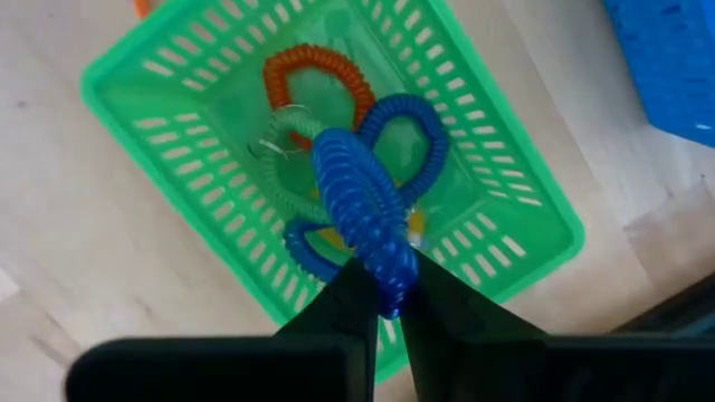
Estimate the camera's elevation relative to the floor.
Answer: ~18.1 cm
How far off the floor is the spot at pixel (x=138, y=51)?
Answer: ~5.4 cm
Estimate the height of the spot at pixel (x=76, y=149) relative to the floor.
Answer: ~0.0 cm
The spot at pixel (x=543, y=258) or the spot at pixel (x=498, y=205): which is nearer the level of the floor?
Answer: the spot at pixel (x=498, y=205)
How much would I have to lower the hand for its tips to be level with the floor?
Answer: ~7.9 cm
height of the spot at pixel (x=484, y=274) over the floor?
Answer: ~4.3 cm
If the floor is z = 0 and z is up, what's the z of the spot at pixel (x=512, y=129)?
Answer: ~5.8 cm
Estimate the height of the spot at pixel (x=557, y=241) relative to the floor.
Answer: ~5.3 cm
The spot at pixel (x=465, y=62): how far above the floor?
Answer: ~5.6 cm
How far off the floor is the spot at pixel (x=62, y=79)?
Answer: ~0.0 cm
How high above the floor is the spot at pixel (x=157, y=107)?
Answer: ~3.3 cm
